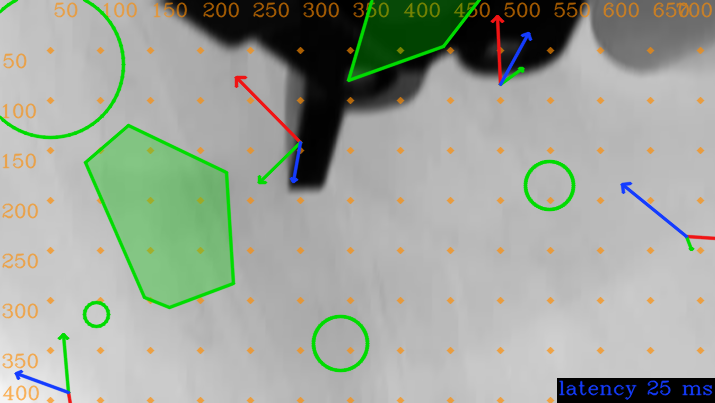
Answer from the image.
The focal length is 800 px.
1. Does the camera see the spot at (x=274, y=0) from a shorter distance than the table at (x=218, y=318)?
yes
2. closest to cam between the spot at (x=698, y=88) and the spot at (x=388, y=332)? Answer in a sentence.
Between the spot at (x=388, y=332) and the spot at (x=698, y=88), the nearer to the camera turns out to be the spot at (x=388, y=332).
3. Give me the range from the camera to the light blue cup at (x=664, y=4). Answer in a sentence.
In camera coordinates, the light blue cup at (x=664, y=4) has a depth of 49.2 cm.
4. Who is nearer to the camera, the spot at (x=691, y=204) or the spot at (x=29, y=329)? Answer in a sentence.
Between the spot at (x=691, y=204) and the spot at (x=29, y=329), the one that comes first in depth is the spot at (x=29, y=329).
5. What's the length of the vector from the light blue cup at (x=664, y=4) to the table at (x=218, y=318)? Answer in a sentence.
Measured in 3D, the distance from the light blue cup at (x=664, y=4) to the table at (x=218, y=318) is 30.6 cm.
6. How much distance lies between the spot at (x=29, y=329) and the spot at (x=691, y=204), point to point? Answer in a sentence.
The distance from the spot at (x=29, y=329) to the spot at (x=691, y=204) is 41.1 cm.
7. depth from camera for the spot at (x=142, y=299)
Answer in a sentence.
The spot at (x=142, y=299) appears at a camera distance of 44.9 cm.
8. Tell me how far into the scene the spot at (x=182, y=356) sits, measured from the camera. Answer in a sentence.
Relative to the camera, the spot at (x=182, y=356) sits at a depth of 44.7 cm.
